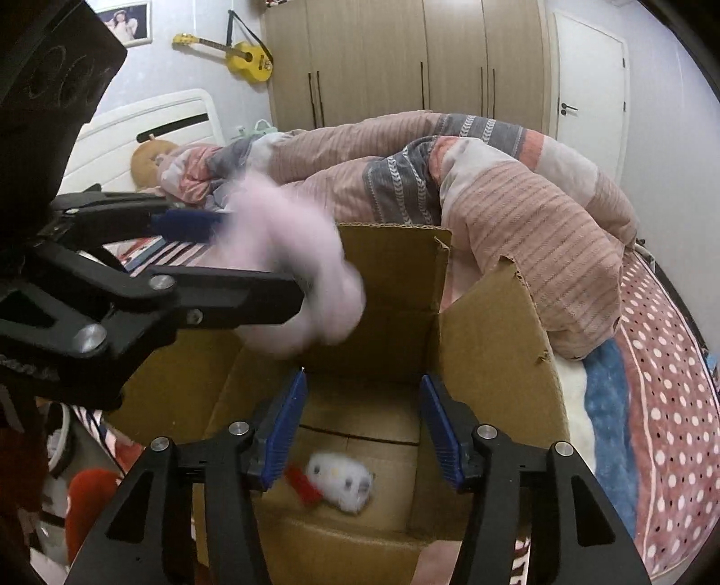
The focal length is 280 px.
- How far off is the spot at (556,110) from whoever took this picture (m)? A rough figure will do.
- 1.45 m.
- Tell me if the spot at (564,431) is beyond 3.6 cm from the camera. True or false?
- True.
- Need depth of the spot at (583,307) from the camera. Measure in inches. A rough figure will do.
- 9 in.
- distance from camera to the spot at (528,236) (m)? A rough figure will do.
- 0.27 m.
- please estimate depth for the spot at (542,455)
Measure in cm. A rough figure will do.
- 6 cm.
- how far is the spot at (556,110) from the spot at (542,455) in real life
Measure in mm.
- 2753 mm.
